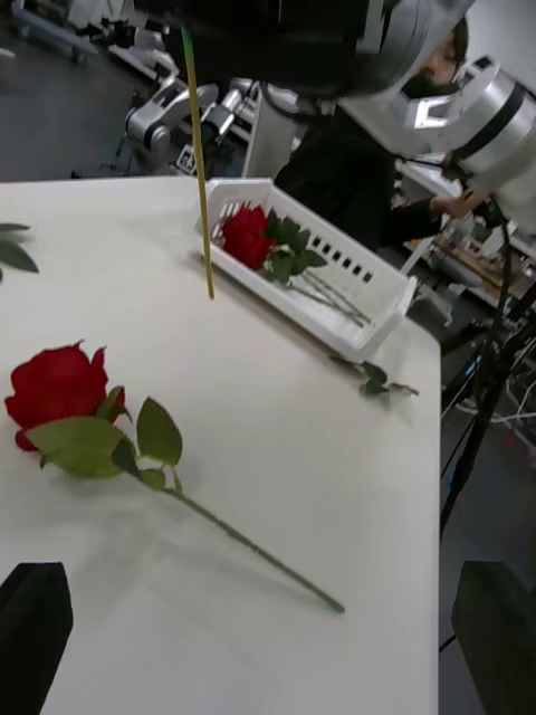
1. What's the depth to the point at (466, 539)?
178.9 centimeters
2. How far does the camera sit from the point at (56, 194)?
66.1 centimeters
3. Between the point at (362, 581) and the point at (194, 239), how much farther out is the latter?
36.9 centimeters
